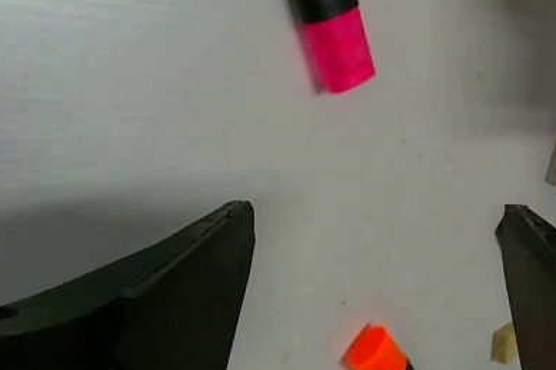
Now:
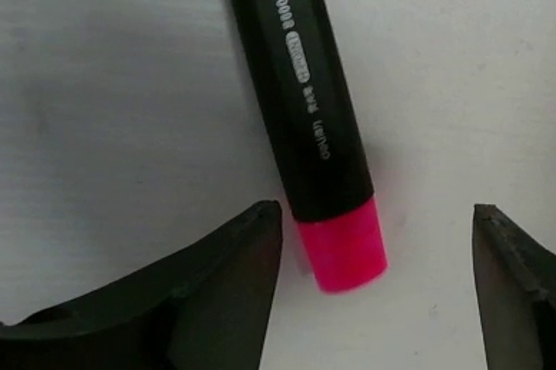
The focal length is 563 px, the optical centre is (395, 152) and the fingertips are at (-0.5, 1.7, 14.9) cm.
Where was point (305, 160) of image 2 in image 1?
out of view
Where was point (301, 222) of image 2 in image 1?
[306, 23]
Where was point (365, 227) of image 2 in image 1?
[354, 33]
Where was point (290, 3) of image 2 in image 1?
out of view
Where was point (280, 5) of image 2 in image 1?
out of view
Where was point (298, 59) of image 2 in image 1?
out of view
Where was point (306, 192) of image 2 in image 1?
out of view
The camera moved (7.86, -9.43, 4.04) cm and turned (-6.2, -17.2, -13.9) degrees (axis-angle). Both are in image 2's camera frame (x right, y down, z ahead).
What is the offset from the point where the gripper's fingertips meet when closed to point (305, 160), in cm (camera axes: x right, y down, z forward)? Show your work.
Match in image 1: out of view, so can't triangulate
Depth by eye: about 16.3 cm
Right of the camera = (x - centre x) * depth / focal length = (305 - 395) * 16.3 / 563 = -2.6 cm
Down from the camera = (y - centre y) * depth / focal length = (160 - 152) * 16.3 / 563 = 0.2 cm
From the fingertips = (right, down, depth) - fingertips = (-2.6, 0.2, 16.3) - (-0.5, 1.7, 14.9) = (-2.1, -1.5, 1.4) cm
Between the fingers? no
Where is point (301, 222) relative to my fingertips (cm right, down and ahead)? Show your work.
Match in image 1: (306, 23)
Lens distortion: small
Corrected for the turn = (306, 23) rotated by (6.2, 17.2, 13.9) degrees = (517, -41)
Shift in y = -41 - 222 = -263 px
Pixels from centre = -41 - 152 = -193 px
Depth = (focal length * move down - pixels from centre * move ahead) / shift = (563 * (-9.43) - (-193) * 4.04) / (-263) = (-5309.09 - (-779.72)) / (-263) = -4529.37 / (-263) = 17.2 cm
Right of the camera = (x - centre x) * depth / focal length = (301 - 395) * 17.2 / 563 = -2.9 cm
Down from the camera = (y - centre y) * depth / focal length = (222 - 152) * 17.2 / 563 = 2.1 cm
From the fingertips = (right, down, depth) - fingertips = (-2.9, 2.1, 17.2) - (-0.5, 1.7, 14.9) = (-2.4, 0.4, 2.3) cm
Between the fingers? no
